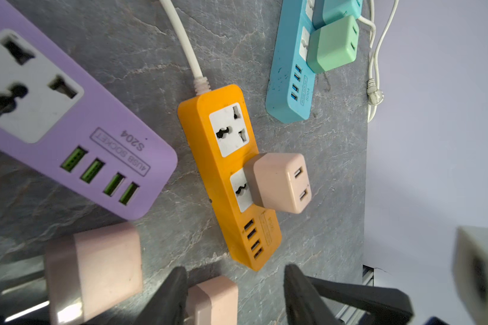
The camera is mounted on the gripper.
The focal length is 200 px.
- Move the end effector until it points at the green plug at 332,49 — how far in each direction, sideways and vertical? Measure in centimeters. Use a full sentence.
- The lateral and vertical move bringing the gripper in line with the green plug at 332,49 is 11.0 centimetres right and 9.3 centimetres up.
- Is the orange socket strip at a distance of less than 4 centimetres from the tips of the gripper fingers? Yes or no?
- no
- How far from the camera would you say the green plug at 332,49 is? Measure in centimeters. Use a full sentence.
- The estimated depth of the green plug at 332,49 from the camera is 21.3 centimetres.
- Left or right: which way must the jaws travel to line up with the beige plug at 276,172? Use a full sentence.
- Relative to the end effector, the beige plug at 276,172 falls on the right.
- gripper pushed 14 centimetres where it points... still short of the beige plug at 276,172? Yes or no?
- no
